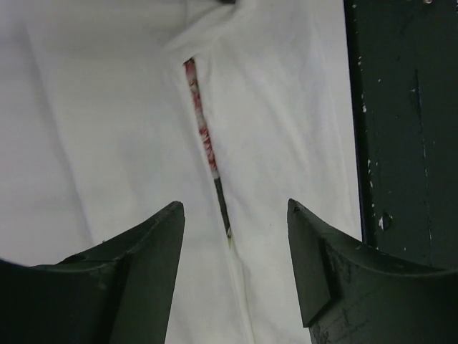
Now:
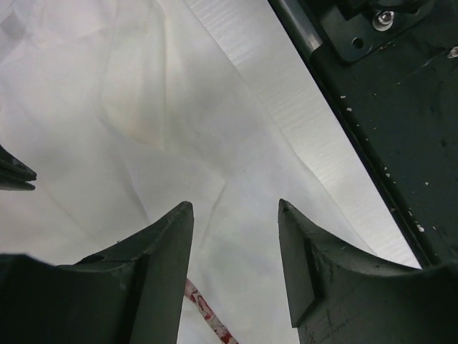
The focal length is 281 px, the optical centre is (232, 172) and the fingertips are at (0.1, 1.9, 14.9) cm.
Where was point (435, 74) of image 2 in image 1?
[412, 7]
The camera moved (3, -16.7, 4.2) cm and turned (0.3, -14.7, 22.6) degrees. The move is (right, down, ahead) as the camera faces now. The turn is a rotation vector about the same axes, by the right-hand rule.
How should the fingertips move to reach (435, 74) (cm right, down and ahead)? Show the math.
Same point in image 1: (412, 7)
Lens distortion: small
Without the rotation = (412, 7) rotated by (-0.3, 14.7, -22.6) degrees = (431, -105)
Parallax in y = -105 - 74 = -179 px
Pixels from centre = -105 - 172 = -277 px
Depth = (focal length * move down - pixels from centre * move ahead) / parallax = (281 * (-16.7) - (-277) * 4.2) / (-179) = (-4692.7 - (-1163.4)) / (-179) = -3529.3 / (-179) = 19.7 cm
Right of the camera ~ 14.5 cm
Down from the camera ~ -7.0 cm
Offset = (right, down, depth) - fingertips = (14.5, -7.0, 19.7) - (0.1, 1.9, 14.9) = (14.4, -8.9, 4.8) cm
Between the fingers? no
